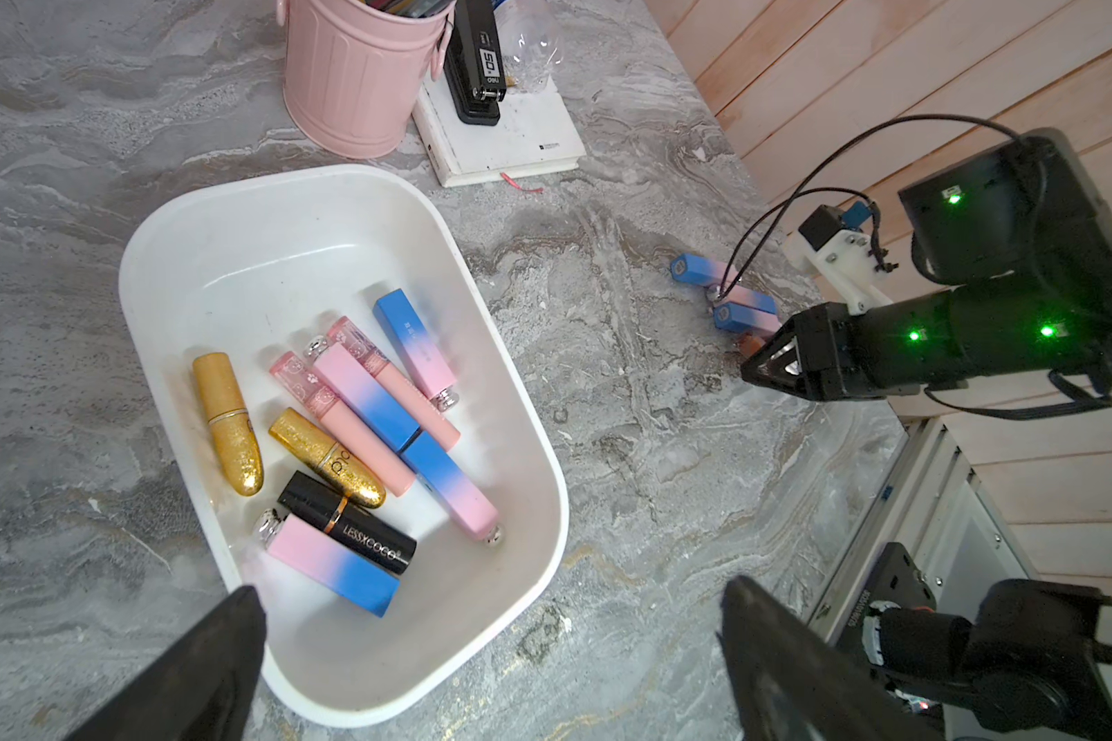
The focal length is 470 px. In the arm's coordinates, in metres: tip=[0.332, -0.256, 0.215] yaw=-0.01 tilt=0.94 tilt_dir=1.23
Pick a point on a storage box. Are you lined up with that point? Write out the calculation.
Storage box: pixel (272, 271)
Where the gripper would land if lowered vertically: (356, 566)
Offset right in the image ≈ -0.067 m
Offset up in the image ≈ 0.158 m
Image right, in the arm's axes = (cos(yaw), sin(yaw)) = (cos(-0.01), sin(-0.01)) = (1.000, -0.010)
Image up, in the arm's axes = (-sin(yaw), cos(yaw)) = (0.010, 1.000)
Move = offset right × image right + offset up × image up = -0.067 × (1.000, -0.010) + 0.158 × (0.010, 1.000) = (-0.065, 0.159) m
Goal = tip + move = (0.332, -0.256) + (-0.065, 0.159) = (0.267, -0.097) m
Distance to move = √((-0.065)² + 0.159²) = 0.172 m
Lined up (within 0.02 m)? 0.172 ≥ 0.02, so no
